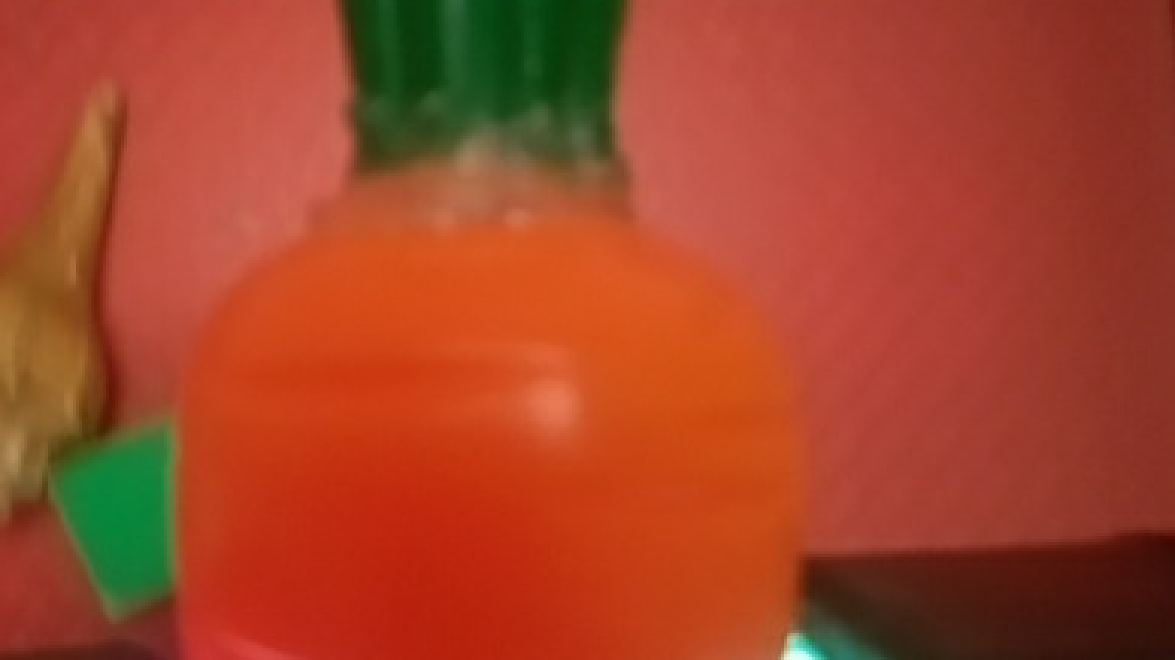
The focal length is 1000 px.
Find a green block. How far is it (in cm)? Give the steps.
Location: (116, 482)
Opposite edges: (112, 437), (112, 616)
Size in the image = 616 - 437 = 179 px
Real size ≈ 3.4 cm
Depth = focal length × real size / size in the image = 1000 × 3.4 / 179 = 19.0 cm
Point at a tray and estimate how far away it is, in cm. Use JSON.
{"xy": [958, 89], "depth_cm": 21.2}
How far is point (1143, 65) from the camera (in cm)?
21.4
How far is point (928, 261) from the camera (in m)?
0.211
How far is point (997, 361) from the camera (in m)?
0.211
